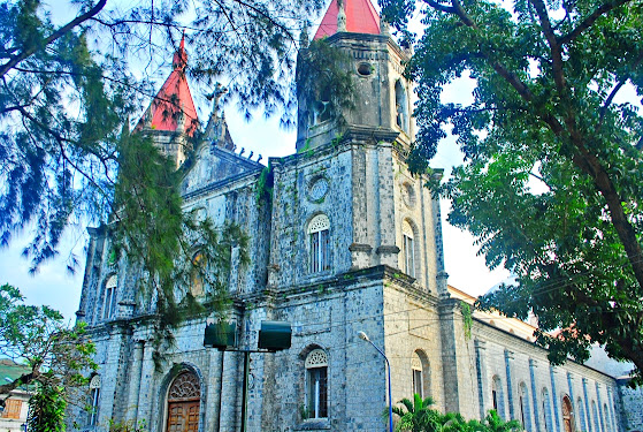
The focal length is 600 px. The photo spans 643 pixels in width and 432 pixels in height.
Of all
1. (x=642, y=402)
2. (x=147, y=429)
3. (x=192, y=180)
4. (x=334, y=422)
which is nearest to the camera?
(x=334, y=422)

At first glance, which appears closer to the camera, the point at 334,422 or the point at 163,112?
the point at 163,112

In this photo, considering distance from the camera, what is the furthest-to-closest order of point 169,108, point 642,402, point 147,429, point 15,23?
point 642,402, point 147,429, point 169,108, point 15,23

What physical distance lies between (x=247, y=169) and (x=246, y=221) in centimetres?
244

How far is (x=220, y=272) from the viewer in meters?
9.28

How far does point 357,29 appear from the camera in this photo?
75.9 feet

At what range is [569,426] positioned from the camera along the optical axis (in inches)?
1242

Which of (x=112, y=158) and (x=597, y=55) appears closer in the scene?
(x=112, y=158)

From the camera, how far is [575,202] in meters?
13.0

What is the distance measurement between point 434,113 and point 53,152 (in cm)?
738

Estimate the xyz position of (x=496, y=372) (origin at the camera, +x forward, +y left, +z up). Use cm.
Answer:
(2560, -752, -673)

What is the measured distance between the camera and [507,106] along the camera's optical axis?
1163 centimetres

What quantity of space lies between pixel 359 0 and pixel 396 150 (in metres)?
7.66

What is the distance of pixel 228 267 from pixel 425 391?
41.0 feet

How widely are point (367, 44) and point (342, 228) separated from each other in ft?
24.4

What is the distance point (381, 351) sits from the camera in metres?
17.0

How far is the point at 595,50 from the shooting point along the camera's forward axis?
11.0m

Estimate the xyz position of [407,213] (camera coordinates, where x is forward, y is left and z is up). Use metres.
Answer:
(21.45, -3.10, 0.08)

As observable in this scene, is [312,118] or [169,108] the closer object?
[169,108]

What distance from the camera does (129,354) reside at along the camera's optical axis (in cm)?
2425

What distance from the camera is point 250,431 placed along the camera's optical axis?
1874 centimetres

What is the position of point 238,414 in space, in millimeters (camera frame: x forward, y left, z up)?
(19659, 2736, -6534)

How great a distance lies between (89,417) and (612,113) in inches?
912
